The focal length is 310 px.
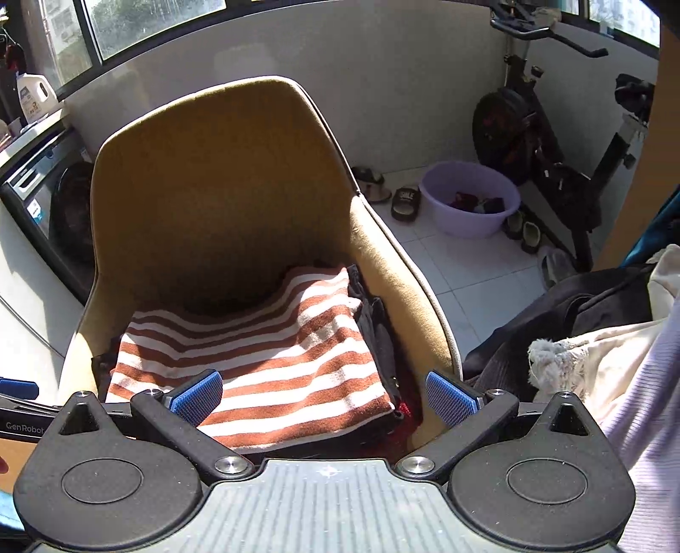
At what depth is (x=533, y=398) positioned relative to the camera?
0.281m

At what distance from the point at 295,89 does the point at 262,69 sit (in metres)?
1.016

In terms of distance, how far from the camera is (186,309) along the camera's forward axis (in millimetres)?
539

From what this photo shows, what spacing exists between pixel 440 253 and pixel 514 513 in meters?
1.289

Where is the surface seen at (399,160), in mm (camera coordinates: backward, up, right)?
(-1635, 757, 419)

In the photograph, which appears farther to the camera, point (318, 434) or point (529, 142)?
point (529, 142)

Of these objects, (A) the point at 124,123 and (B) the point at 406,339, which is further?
(A) the point at 124,123

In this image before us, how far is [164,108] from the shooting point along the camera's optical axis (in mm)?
419

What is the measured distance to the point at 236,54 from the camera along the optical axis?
106.6cm

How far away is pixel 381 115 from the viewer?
142.3 centimetres

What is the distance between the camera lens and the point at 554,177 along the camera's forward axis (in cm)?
82.1

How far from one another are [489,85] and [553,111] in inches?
15.78

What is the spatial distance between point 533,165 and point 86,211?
79.47 inches

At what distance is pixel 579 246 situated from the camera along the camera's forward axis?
95.6cm

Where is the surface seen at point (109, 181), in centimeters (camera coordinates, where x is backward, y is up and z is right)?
(-43.8, 20.0, -37.9)

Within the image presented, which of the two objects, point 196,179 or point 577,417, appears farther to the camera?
point 196,179

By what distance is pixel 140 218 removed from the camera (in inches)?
18.74

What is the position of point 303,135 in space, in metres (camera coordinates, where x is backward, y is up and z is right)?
(-0.458, 0.254, -0.034)

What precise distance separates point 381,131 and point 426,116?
269 millimetres

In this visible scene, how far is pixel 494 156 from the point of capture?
1.292 metres

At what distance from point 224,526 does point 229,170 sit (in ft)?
1.682

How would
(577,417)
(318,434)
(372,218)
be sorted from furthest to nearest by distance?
(372,218) → (318,434) → (577,417)

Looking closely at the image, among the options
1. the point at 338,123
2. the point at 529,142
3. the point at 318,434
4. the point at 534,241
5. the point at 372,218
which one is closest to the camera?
the point at 318,434
